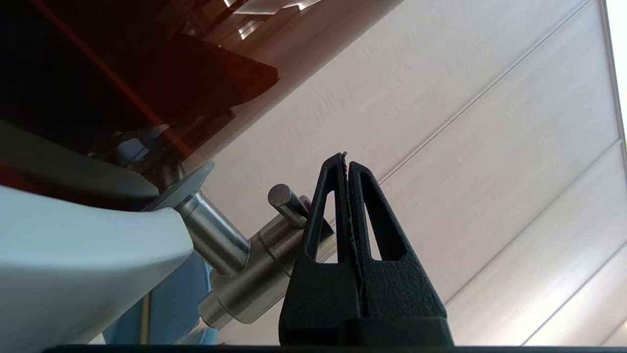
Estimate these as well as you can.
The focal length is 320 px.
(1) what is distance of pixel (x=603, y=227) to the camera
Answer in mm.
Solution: 1076
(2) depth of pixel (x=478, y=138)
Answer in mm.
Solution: 963
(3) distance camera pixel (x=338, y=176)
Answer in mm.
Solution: 121
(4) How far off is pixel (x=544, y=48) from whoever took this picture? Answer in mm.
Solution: 949
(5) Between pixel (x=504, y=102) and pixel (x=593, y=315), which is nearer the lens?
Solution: pixel (x=504, y=102)
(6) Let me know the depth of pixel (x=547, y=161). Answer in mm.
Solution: 1010
